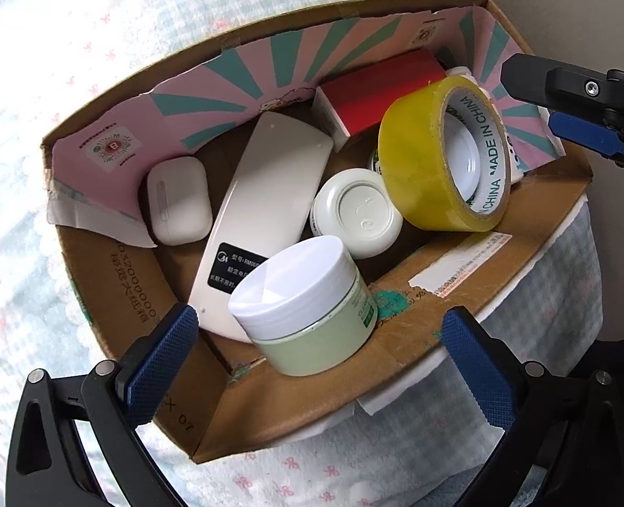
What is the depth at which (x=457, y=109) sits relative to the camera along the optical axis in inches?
6.16

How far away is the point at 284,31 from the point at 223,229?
121 mm

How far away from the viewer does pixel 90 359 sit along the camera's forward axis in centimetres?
17.9

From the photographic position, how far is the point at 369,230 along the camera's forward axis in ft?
0.55

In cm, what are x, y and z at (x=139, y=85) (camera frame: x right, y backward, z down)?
(-8.1, -10.0, -7.5)

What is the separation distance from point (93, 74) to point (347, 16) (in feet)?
0.75

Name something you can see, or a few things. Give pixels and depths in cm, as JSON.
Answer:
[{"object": "yellow tape roll", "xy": [444, 157], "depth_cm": 12.4}, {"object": "cardboard box", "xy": [501, 285], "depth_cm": 12.0}, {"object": "small white jar", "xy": [359, 214], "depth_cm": 16.5}, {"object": "white earbud case", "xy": [177, 200], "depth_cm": 17.5}, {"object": "red carton", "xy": [383, 96], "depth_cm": 17.1}, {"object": "white lid", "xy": [307, 308], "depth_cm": 12.1}]

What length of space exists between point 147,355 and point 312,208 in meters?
0.13

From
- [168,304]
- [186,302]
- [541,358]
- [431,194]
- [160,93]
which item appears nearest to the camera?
[160,93]

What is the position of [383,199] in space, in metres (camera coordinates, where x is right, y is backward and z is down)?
(0.042, -0.167, -0.031)

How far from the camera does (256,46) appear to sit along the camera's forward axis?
11.5 centimetres

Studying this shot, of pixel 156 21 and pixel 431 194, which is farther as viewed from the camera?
pixel 156 21

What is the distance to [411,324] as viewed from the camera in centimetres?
13.4

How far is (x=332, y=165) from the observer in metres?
0.20

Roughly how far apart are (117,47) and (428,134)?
0.27 metres

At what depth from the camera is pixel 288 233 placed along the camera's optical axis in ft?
0.61

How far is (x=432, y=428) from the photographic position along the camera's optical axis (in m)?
0.22

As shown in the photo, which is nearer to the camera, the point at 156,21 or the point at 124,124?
the point at 124,124
